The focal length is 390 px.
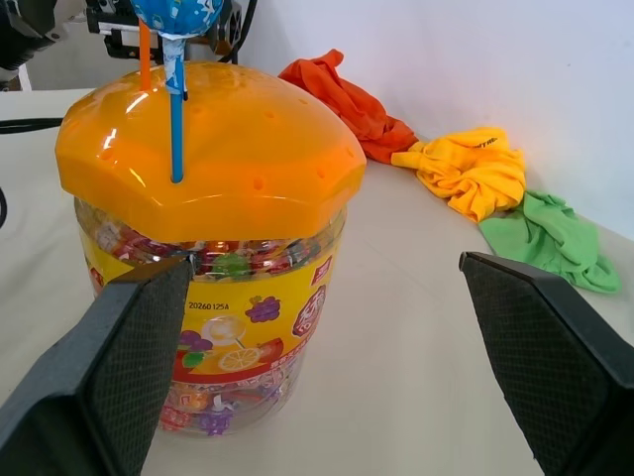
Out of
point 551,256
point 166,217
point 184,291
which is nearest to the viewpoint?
point 184,291

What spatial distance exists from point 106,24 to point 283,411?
0.926ft

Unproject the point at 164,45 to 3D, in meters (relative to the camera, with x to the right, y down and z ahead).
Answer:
(-0.043, -0.057, 0.118)

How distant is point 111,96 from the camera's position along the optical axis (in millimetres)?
165

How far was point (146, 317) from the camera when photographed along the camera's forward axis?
7.2 cm

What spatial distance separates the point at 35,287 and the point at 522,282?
402 millimetres

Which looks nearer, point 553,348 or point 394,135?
point 553,348

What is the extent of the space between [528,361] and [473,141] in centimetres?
63.9

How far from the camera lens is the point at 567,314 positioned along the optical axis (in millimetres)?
66

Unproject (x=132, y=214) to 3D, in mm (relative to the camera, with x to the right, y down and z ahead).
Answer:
(-64, -7, 141)

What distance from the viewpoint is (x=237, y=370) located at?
21.3cm

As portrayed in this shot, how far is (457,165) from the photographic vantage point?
0.64m

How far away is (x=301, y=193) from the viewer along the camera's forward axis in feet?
0.51

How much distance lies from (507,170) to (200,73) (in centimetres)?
55.5

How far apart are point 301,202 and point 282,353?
105mm

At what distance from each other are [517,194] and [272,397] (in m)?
0.51

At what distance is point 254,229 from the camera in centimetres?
15.3

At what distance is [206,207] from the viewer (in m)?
0.14

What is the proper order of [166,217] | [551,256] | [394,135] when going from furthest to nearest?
[394,135] → [551,256] → [166,217]

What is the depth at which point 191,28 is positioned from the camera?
0.371 ft

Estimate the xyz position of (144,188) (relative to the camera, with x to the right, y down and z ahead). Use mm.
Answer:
(-57, -16, 136)

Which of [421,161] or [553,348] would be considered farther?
[421,161]
